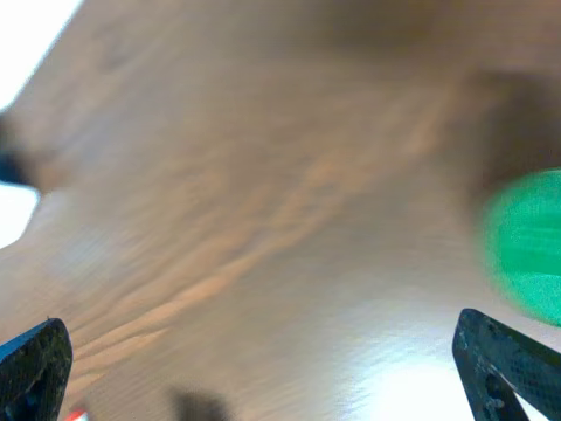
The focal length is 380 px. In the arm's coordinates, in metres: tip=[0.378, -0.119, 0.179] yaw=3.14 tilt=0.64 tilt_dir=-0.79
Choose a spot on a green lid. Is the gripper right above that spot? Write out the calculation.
Green lid: pixel (558, 223)
Going straight down, the gripper lands at: (384, 263)
Error right in the image: about 0.081 m
Error up in the image: about 0.030 m
Image right, in the arm's axes = (cos(yaw), sin(yaw)) = (cos(3.14), sin(3.14)) = (-1.000, 0.002)
Image up, in the arm's axes = (-sin(yaw), cos(yaw)) = (-0.002, -1.000)
Move = error right * image right + error up * image up = 0.081 * (-1.000, 0.002) + 0.030 * (-0.002, -1.000) = (-0.081, -0.030) m
Goal = tip + move = (0.378, -0.119) + (-0.081, -0.030) = (0.297, -0.149) m
Distance to move = sqrt((-0.081)^2 + (-0.030)^2) = 0.086 m
Lined up (within 0.02 m)? 0.086 >= 0.02, so no
